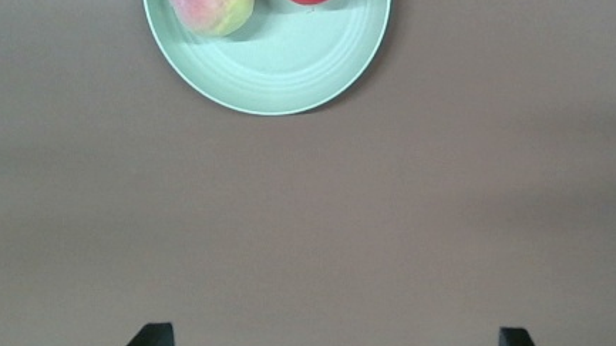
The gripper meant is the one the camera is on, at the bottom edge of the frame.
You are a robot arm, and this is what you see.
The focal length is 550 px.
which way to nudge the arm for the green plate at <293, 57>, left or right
left

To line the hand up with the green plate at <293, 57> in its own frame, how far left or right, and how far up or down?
left 6.6 centimetres, then up 9.4 centimetres

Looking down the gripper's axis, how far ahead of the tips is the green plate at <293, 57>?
37.7 centimetres

